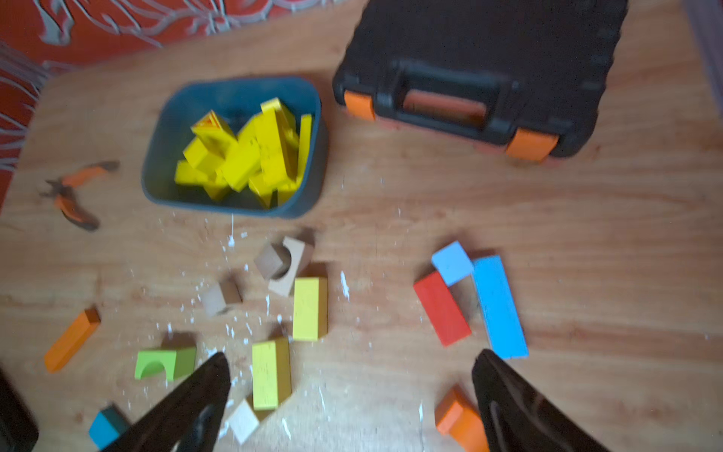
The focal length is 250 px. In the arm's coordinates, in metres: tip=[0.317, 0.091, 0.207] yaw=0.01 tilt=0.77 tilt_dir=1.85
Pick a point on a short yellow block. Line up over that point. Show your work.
Short yellow block: at (269, 353)
Going straight down, the gripper lands at: (400, 322)
Gap right in the image ≈ -0.139 m
Gap up in the image ≈ -0.033 m
Image right, in the arm's axes = (cos(yaw), sin(yaw)) = (cos(0.01), sin(0.01)) = (1.000, 0.010)
Image up, in the arm's axes = (-sin(yaw), cos(yaw)) = (-0.010, 1.000)
Move = gap right × image right + gap up × image up = -0.139 × (1.000, 0.010) + (-0.033) × (-0.010, 1.000) = (-0.139, -0.034) m
Target = tip + move = (0.317, 0.091) + (-0.139, -0.034) = (0.178, 0.057) m
Distance to move = √((-0.139)² + (-0.034)²) = 0.143 m
Lined up already (within 0.02 m)? 0.143 ≥ 0.02, so no
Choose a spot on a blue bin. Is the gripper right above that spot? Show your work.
Blue bin: at (234, 98)
Going straight down, the gripper lands at: (400, 322)
Gap right in the image ≈ -0.219 m
Gap up in the image ≈ 0.277 m
Image right, in the arm's axes = (cos(yaw), sin(yaw)) = (cos(0.01), sin(0.01)) = (1.000, 0.010)
Image up, in the arm's axes = (-sin(yaw), cos(yaw)) = (-0.010, 1.000)
Move = gap right × image right + gap up × image up = -0.219 × (1.000, 0.010) + 0.277 × (-0.010, 1.000) = (-0.222, 0.275) m
Target = tip + move = (0.317, 0.091) + (-0.222, 0.275) = (0.095, 0.366) m
Distance to move = √((-0.222)² + 0.275²) = 0.353 m
Lined up (within 0.02 m)? 0.353 ≥ 0.02, so no
